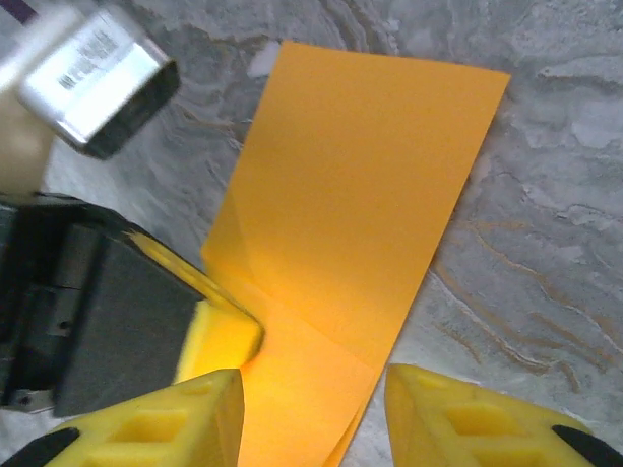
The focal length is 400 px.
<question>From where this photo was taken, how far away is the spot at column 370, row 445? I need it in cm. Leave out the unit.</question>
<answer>13.5</answer>
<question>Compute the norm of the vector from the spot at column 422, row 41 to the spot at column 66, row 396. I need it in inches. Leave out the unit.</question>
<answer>6.6</answer>
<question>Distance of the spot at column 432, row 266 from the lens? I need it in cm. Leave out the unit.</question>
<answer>13.1</answer>
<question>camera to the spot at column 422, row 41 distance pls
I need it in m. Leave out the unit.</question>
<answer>0.142</answer>
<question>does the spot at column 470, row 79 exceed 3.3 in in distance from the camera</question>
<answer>yes</answer>
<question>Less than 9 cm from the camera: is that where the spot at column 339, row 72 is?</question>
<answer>no</answer>
